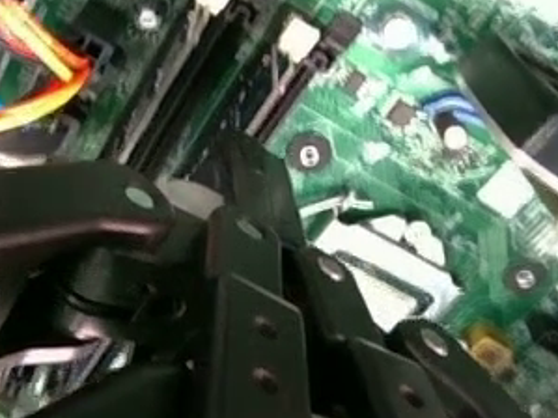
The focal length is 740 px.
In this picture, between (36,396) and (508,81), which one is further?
(36,396)

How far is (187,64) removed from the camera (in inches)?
6.95

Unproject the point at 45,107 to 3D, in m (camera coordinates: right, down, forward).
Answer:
(-0.050, -0.022, 0.153)

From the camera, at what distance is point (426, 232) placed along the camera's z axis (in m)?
0.21

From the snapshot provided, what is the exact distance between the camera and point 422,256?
21.5 cm

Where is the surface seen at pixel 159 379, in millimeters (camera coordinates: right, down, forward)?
(-14, 20, 87)

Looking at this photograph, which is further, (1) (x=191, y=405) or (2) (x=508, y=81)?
(2) (x=508, y=81)

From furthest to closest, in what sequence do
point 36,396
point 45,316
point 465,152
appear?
1. point 36,396
2. point 465,152
3. point 45,316

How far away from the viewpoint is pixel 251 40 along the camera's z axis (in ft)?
0.59

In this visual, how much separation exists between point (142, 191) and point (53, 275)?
2.1cm

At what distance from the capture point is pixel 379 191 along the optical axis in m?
0.21

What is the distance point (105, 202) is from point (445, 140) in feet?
0.34

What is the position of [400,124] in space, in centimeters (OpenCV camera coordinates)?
(3.0, -2.2, 19.5)

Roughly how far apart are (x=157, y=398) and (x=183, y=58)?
101 mm

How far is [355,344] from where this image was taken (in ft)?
0.35

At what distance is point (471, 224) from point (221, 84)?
0.267 ft

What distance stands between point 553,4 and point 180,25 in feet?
0.29

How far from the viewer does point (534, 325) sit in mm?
233

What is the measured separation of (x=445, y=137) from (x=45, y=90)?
0.10 meters

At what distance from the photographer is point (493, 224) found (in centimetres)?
21.4

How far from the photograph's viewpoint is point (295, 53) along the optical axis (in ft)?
0.54

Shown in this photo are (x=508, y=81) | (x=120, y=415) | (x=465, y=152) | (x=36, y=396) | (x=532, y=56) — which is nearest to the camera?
(x=120, y=415)
